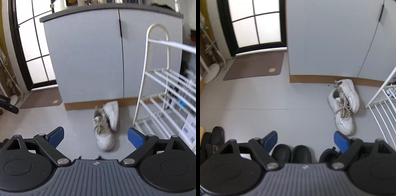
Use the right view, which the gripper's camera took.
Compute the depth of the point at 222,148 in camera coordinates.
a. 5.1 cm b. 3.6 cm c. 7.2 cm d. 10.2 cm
c
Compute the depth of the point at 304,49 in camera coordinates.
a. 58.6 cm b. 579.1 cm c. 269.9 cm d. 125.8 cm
a
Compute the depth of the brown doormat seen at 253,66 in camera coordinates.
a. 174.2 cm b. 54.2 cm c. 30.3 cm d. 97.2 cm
d
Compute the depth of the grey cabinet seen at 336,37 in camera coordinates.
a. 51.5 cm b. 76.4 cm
a
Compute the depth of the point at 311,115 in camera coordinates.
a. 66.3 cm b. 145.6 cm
a
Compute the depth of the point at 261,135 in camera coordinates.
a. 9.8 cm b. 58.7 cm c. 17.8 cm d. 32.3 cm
b
